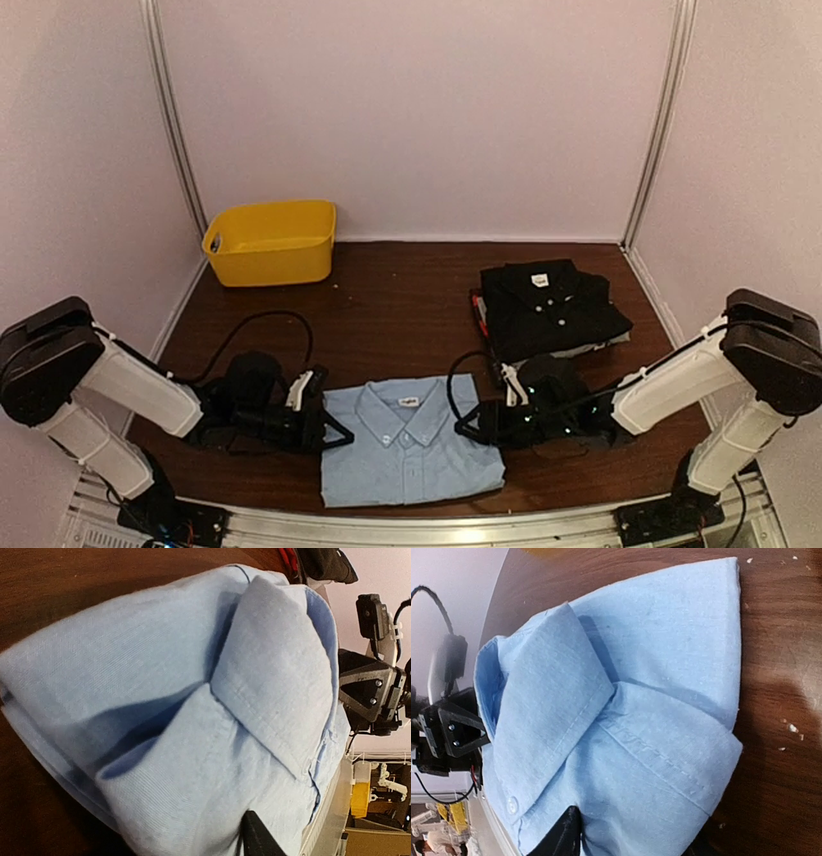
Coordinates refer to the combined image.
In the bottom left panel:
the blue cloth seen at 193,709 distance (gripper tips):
0.05 m.
